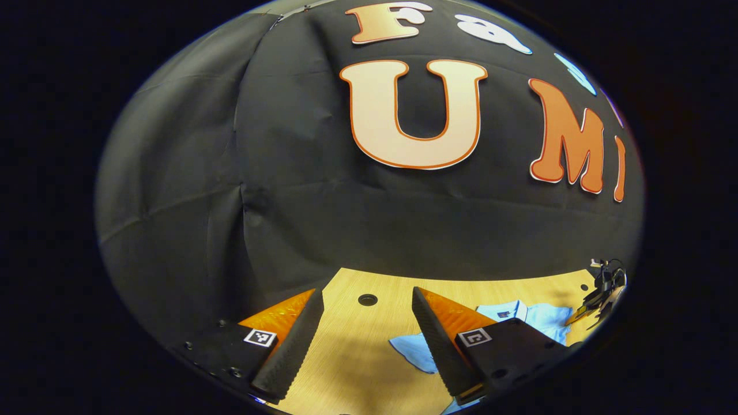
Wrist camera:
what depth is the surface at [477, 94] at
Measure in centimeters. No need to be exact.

Relative to the camera, the surface at [477, 94] sits at a depth of 27cm.

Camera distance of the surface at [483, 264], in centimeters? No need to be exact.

The distance between the lens and the surface at [483, 264] is 44cm.

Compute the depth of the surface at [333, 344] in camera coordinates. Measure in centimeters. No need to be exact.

The surface at [333, 344] is at a depth of 30cm.

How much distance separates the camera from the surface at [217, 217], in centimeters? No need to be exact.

Measured from the camera, the surface at [217, 217] is 37cm away.

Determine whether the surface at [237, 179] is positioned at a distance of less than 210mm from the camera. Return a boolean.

False

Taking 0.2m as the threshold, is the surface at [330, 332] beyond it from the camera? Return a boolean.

True

